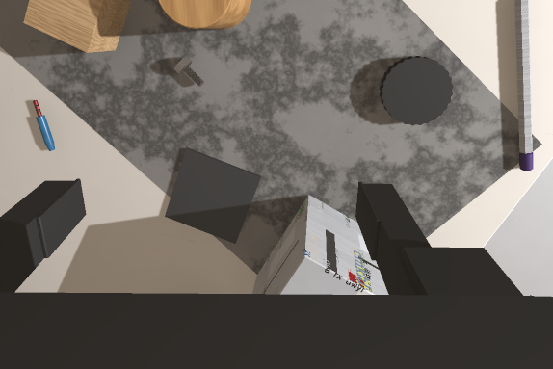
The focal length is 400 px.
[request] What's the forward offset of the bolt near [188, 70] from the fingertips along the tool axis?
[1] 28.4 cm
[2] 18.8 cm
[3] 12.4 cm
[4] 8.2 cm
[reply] 2
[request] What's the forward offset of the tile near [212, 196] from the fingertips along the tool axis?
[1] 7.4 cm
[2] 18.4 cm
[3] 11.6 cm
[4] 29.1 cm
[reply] 2
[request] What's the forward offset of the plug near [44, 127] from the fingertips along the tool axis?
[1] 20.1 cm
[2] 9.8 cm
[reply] 1
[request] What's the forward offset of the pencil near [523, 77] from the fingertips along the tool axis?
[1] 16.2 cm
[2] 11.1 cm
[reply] 1
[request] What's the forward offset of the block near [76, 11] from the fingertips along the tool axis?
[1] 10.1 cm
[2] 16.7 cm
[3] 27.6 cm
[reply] 2
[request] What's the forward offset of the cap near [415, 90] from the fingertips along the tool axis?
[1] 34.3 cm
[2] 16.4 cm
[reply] 2
